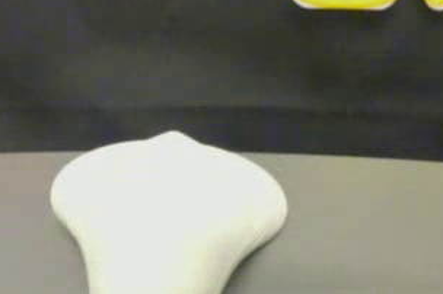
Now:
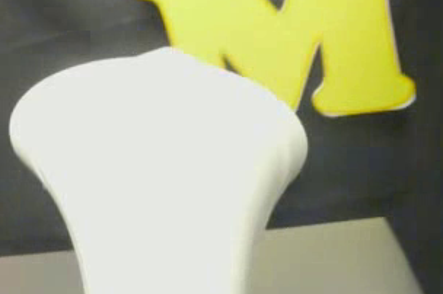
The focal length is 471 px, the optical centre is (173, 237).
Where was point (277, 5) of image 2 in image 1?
out of view
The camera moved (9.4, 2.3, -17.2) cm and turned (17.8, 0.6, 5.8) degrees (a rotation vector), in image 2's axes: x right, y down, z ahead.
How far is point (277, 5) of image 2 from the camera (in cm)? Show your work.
Match in image 1: out of view, so can't triangulate
Estimated depth ≈ 53.3 cm
